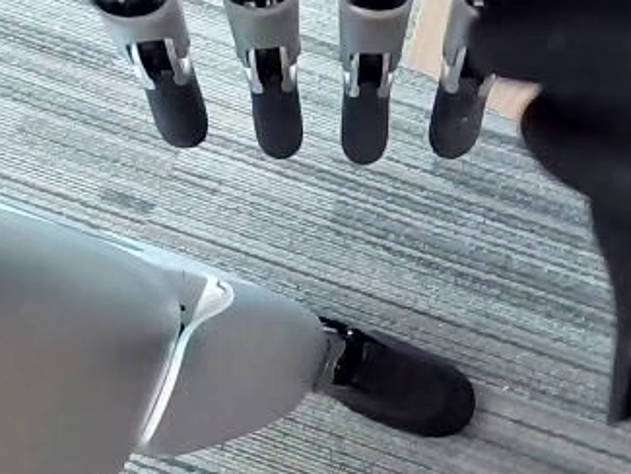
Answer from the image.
Between pixel (329, 123) and pixel (550, 412), the one closer to the camera is pixel (550, 412).
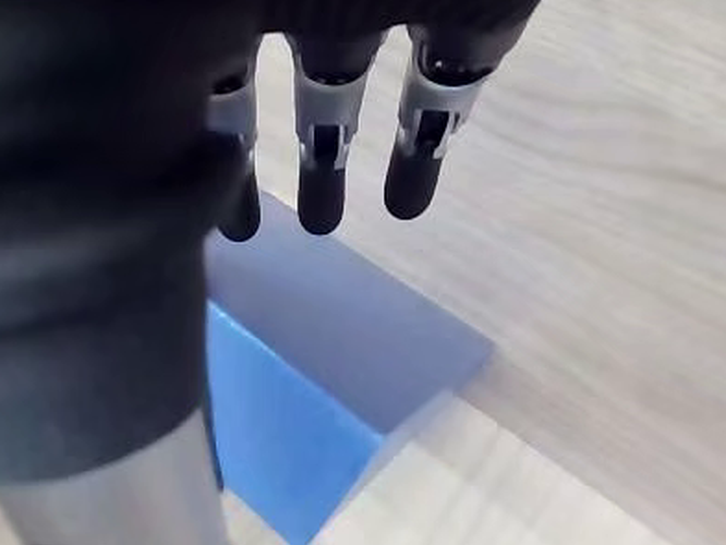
Between pixel (82, 95) and pixel (344, 514), the one closer to the camera is pixel (82, 95).
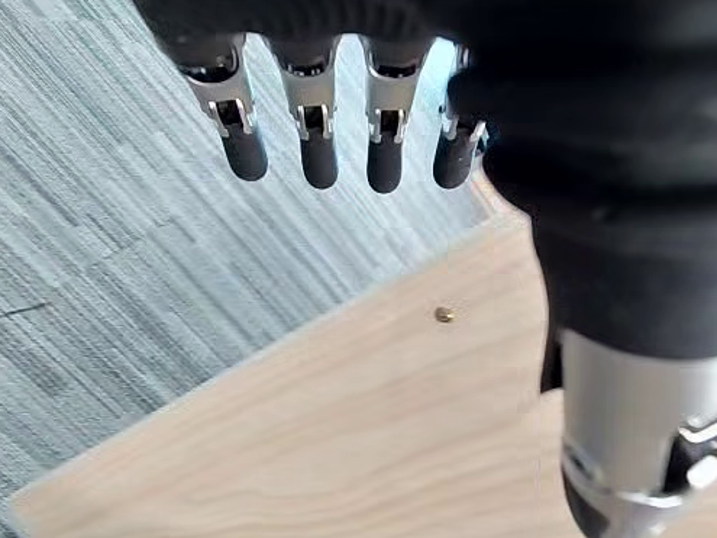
Between pixel (51, 251) and pixel (216, 163), the one closer to the camera is pixel (51, 251).
